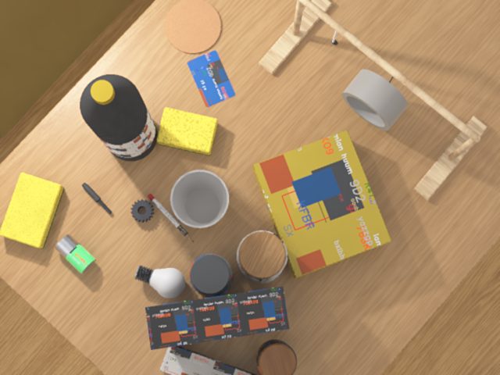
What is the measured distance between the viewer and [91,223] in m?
1.518

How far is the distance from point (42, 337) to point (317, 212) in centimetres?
90.7

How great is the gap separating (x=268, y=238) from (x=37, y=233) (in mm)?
384

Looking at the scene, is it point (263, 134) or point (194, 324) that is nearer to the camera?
point (194, 324)

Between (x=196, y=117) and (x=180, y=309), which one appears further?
(x=196, y=117)

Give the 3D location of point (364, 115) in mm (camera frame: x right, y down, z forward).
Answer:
(187, -118, 1500)

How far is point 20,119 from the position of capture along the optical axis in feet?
7.078

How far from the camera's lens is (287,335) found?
1.494 m

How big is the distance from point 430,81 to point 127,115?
0.549m

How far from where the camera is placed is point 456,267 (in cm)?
150.9

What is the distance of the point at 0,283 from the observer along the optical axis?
210.6 cm

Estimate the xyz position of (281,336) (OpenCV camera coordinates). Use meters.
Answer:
(0.051, 0.242, 1.493)

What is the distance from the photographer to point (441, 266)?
4.952 feet

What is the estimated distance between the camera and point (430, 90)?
1549 mm

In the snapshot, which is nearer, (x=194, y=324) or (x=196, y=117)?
(x=194, y=324)

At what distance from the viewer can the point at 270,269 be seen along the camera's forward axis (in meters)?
1.382

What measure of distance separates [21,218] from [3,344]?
2.292ft
